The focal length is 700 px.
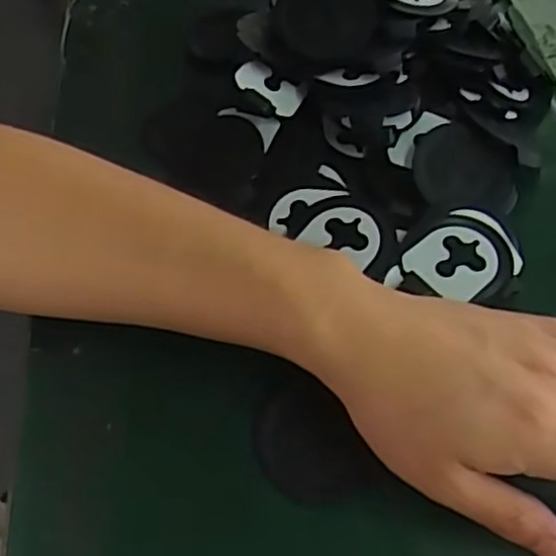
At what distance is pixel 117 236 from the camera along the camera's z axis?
12.70 inches

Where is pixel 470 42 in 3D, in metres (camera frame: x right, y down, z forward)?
(0.124, -0.151, 0.440)

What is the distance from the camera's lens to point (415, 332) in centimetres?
29.4

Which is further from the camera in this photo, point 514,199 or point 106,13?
point 106,13

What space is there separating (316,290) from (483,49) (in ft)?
0.774

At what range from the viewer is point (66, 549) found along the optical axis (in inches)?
12.07

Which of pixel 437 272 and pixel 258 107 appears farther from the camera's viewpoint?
pixel 258 107

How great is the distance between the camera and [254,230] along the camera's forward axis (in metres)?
0.331

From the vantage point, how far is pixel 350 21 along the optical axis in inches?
16.65

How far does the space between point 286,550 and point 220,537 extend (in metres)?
0.029

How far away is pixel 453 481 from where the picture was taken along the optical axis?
0.287 metres

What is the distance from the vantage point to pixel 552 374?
0.294 meters

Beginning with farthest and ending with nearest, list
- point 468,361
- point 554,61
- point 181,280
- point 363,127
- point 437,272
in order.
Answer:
1. point 554,61
2. point 363,127
3. point 437,272
4. point 181,280
5. point 468,361

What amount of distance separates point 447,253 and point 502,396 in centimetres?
11.5

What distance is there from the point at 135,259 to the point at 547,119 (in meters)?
0.300

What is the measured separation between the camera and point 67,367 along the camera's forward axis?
1.171ft

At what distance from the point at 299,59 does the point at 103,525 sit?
27.8 centimetres

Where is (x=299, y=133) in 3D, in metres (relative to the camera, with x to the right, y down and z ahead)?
(0.014, -0.089, 0.429)

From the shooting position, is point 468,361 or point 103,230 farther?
point 103,230

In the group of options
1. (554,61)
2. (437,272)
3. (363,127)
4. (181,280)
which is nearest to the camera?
(181,280)

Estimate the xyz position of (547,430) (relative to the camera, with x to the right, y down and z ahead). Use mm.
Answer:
(107, 60, 274)

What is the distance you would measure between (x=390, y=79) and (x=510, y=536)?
10.42 inches

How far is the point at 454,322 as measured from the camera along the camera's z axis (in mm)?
305
